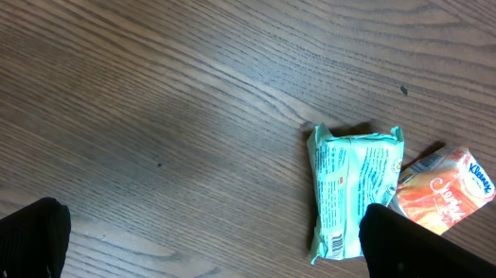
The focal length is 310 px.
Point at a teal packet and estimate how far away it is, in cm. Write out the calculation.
Position in the image: (355, 161)
Edge pixels: (315, 193), (394, 191)
Size in pixels = sqrt((394 - 315)**2 + (193 - 191)**2) = 79 px
Real size ~ 6.6 cm
Distance from the camera = focal length * real size / size in pixels = 310 * 6.6 / 79 = 25.9 cm
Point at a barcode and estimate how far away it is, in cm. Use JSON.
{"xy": [338, 238], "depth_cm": 25.1}
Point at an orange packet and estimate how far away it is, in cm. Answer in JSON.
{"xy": [445, 188], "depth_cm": 24.9}
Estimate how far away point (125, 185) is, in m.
0.255
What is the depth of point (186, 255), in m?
0.267
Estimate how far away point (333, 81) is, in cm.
26.0
